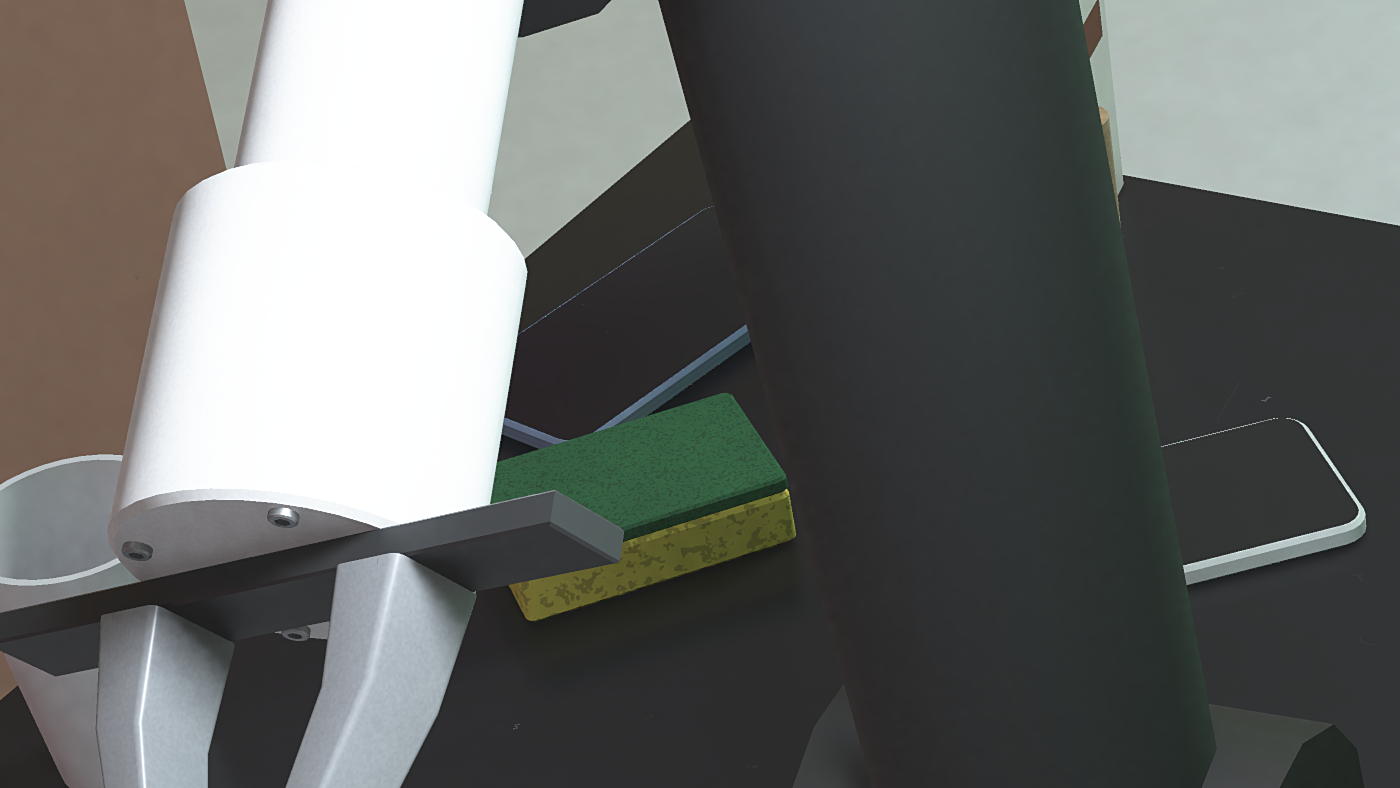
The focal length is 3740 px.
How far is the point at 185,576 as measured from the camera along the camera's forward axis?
61.5cm

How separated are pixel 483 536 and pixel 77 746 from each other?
0.67 meters

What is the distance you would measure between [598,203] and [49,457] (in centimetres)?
36.0

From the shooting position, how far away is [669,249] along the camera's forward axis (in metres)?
1.45

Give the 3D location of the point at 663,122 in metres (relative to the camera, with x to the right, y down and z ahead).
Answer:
(-0.029, -0.214, 2.953)

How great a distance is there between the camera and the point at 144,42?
173.4 centimetres

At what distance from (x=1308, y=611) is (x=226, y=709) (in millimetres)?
360

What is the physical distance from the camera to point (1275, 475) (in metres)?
1.26

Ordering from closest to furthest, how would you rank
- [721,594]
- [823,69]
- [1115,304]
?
[823,69], [1115,304], [721,594]

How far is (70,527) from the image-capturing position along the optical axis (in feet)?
4.04

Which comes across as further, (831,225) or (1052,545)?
(1052,545)

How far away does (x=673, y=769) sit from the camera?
1191mm

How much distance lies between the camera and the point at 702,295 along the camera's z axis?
1421mm

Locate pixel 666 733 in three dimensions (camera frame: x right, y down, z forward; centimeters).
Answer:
(-1.1, 10.9, 120.8)

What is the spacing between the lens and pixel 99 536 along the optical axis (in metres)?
1.23

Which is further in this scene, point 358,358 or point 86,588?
point 86,588

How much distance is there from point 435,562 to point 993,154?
0.20 meters
